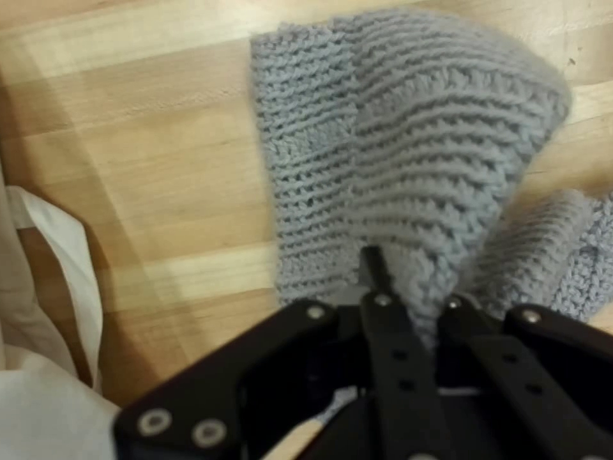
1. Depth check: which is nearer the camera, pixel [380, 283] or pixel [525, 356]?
pixel [525, 356]
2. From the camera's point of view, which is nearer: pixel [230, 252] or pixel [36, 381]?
pixel [36, 381]
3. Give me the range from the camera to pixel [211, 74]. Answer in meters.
0.240 m
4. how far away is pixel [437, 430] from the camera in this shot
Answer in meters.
0.074 m
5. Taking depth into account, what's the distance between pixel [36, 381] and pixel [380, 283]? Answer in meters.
0.180 m
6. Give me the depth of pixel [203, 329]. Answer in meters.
0.277 m
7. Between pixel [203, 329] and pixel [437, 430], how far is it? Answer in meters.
0.221 m
